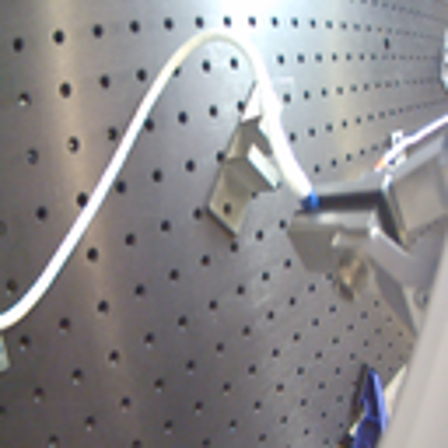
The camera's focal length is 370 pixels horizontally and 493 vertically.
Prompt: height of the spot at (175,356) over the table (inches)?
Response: About 0.0 inches.

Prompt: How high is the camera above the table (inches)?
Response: About 8.3 inches.

